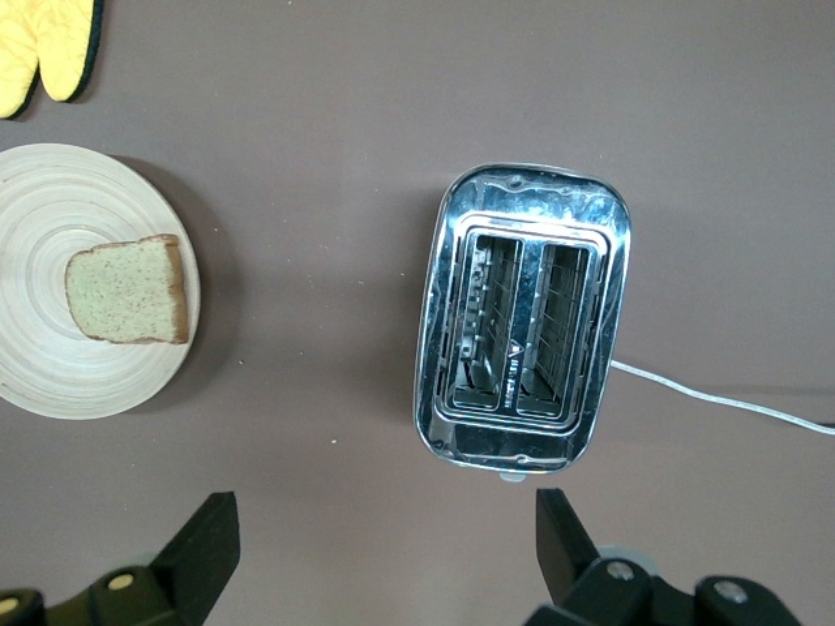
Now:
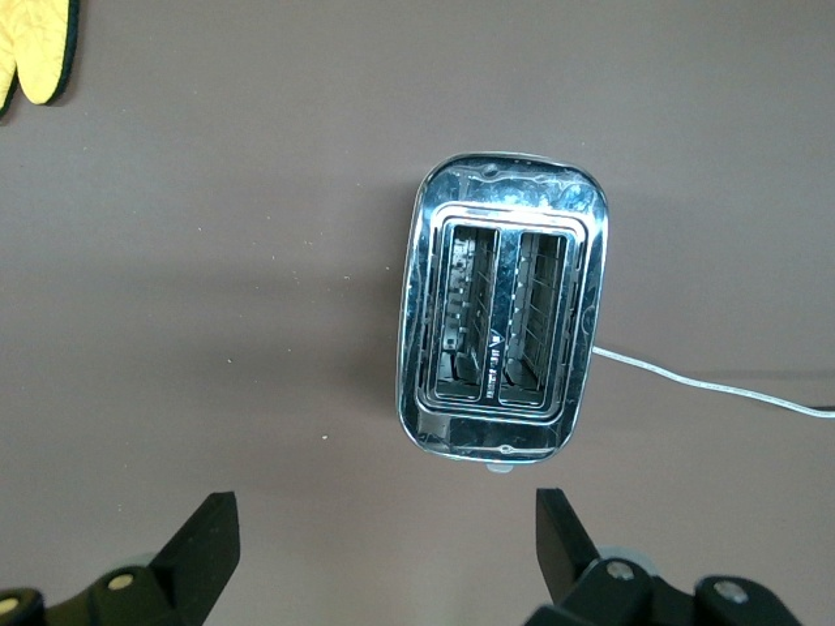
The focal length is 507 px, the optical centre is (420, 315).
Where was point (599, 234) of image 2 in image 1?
[621, 247]
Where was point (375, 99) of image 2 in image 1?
[395, 106]
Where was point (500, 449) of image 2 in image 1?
[516, 458]
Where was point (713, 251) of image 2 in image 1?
[726, 265]
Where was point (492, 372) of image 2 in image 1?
[510, 382]
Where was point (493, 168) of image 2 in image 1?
[519, 179]
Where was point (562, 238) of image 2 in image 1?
[584, 250]
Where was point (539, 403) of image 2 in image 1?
[556, 414]
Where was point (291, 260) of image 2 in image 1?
[306, 263]
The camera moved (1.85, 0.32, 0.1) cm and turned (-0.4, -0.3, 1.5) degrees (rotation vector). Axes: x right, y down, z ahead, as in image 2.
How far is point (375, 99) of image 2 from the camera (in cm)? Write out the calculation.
Match in image 1: (395, 106)
Lens distortion: small
Without the rotation = (395, 106) rotated by (0.4, 0.3, -1.5) degrees = (392, 103)
Disparity in x = 392 − 375 = 17 px
Pixels from centre = 392 − 420 = -28 px
Depth = (focal length × move right − pixels from centre × move ahead) ÷ disparity = (507 × 1.85 − (-28) × 0.1) ÷ 17 = (937.95 − (-2.8)) ÷ 17 = 940.75 ÷ 17 = 55.3 cm
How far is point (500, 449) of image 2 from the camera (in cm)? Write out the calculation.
Match in image 1: (516, 458)
Lens distortion: small
Without the rotation = (516, 458) rotated by (0.4, 0.3, -1.5) degrees = (522, 452)
Disparity in x = 522 − 500 = 22 px
Pixels from centre = 522 − 420 = 102 px
Depth = (focal length × move right − pixels from centre × move ahead) ÷ disparity = (507 × 1.85 − 102 × 0.1) ÷ 22 = (937.95 − 10.2) ÷ 22 = 927.75 ÷ 22 = 42.2 cm
